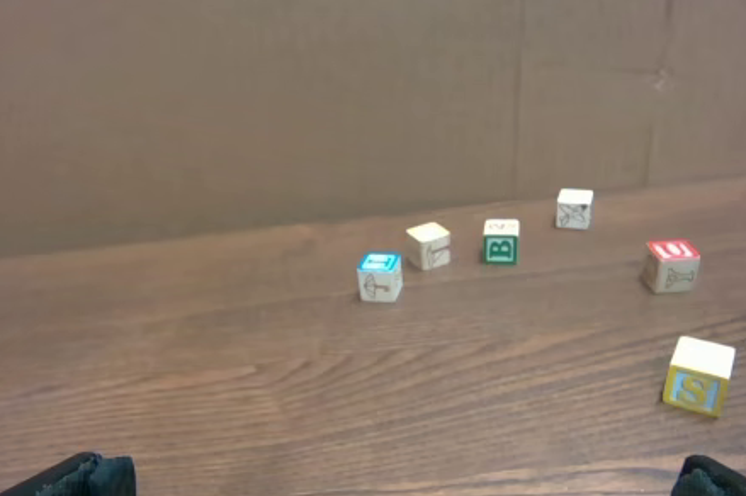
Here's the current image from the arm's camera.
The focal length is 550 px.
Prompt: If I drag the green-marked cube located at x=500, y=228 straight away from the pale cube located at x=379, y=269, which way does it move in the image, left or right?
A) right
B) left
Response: A

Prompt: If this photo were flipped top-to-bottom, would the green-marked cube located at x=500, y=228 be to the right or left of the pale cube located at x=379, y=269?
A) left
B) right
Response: B

